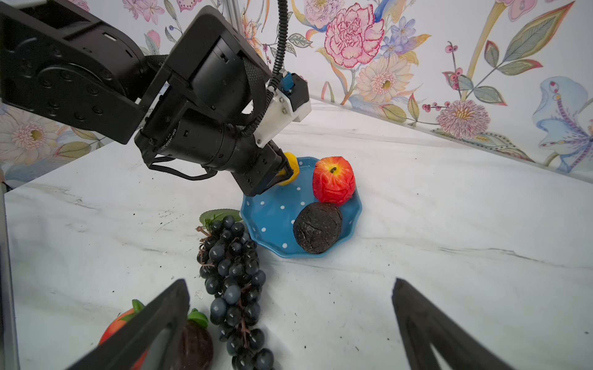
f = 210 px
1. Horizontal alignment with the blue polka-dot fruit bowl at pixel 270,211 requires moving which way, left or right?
Left.
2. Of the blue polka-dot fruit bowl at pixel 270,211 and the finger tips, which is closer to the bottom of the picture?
The finger tips are nearer the bottom of the picture than the blue polka-dot fruit bowl at pixel 270,211.
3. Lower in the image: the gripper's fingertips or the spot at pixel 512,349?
The spot at pixel 512,349 is lower in the image.
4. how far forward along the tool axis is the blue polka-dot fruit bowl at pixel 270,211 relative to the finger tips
The blue polka-dot fruit bowl at pixel 270,211: 229 millimeters.
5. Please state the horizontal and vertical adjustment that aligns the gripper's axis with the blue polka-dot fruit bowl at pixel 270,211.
To center the blue polka-dot fruit bowl at pixel 270,211 on the tool axis, the gripper moves 35 millimeters left and 117 millimeters down.
